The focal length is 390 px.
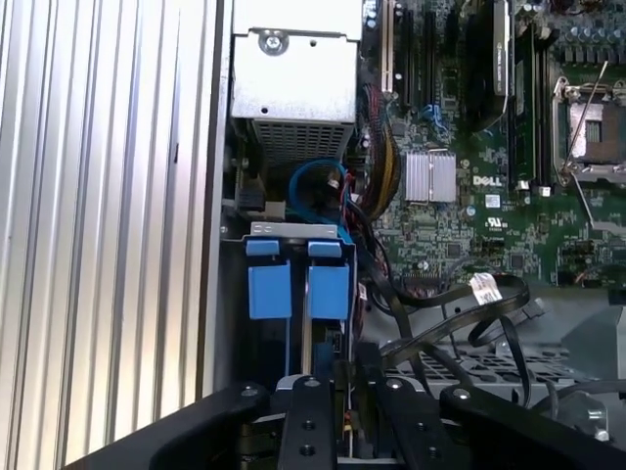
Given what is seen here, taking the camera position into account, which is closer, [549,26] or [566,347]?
[566,347]

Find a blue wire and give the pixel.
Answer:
[292, 190]

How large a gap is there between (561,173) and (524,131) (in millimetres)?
58

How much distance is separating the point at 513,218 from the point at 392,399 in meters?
0.288

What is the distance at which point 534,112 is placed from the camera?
33.8 cm

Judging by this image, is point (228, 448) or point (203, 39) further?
point (203, 39)

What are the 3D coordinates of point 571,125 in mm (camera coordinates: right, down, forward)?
(234, -103, 347)

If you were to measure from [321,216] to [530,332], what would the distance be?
0.755ft

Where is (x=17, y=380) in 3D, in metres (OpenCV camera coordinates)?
(-0.258, 0.122, 0.333)

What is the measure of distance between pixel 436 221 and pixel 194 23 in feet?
0.959

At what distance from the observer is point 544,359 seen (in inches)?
12.86

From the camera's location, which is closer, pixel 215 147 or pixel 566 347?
pixel 215 147

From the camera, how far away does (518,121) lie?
0.333m

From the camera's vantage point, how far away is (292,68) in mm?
193

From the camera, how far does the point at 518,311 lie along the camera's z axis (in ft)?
1.118

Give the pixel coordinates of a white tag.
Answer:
(484, 289)

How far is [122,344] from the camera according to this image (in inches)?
13.39

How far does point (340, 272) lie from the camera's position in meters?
0.196

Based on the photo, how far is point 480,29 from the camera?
0.306m
